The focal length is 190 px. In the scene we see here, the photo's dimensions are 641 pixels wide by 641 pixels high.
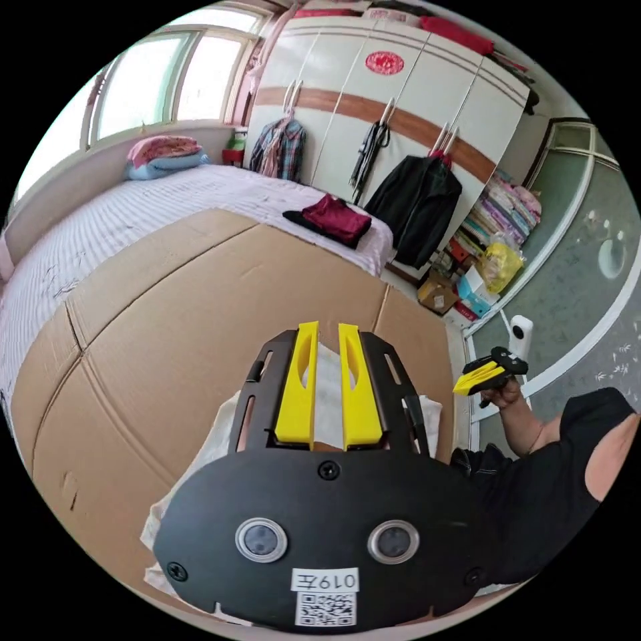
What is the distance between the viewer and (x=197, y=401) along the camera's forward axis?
304 millimetres

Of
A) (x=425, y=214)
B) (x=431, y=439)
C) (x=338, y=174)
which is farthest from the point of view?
(x=338, y=174)

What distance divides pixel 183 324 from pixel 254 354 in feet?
0.648

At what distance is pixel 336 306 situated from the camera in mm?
595

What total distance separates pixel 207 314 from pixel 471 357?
340.5 centimetres

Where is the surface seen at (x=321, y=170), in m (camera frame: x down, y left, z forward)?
(-2.275, 0.036, 2.186)

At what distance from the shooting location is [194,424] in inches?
10.83

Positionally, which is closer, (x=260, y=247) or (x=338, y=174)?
(x=260, y=247)

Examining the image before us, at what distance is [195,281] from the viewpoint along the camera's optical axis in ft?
1.570

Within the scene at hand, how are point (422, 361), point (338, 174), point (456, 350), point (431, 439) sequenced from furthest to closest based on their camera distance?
point (456, 350)
point (338, 174)
point (422, 361)
point (431, 439)

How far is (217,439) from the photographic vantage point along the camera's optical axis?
0.903 feet

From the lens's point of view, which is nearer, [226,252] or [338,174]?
[226,252]

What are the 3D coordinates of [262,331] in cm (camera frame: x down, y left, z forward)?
(1.2, 15.3, 44.8)

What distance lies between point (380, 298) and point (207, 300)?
59.2 centimetres

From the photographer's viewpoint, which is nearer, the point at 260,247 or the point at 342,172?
the point at 260,247

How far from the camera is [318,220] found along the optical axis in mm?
913

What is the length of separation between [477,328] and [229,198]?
3.695 m

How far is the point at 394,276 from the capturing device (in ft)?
9.377

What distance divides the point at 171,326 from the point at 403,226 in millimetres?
2562

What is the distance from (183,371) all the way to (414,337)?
0.692 meters

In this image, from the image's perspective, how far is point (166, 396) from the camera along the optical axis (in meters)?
0.283

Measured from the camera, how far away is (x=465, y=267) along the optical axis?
2.453 meters

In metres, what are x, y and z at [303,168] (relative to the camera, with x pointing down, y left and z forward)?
(-2.386, 0.310, 2.237)
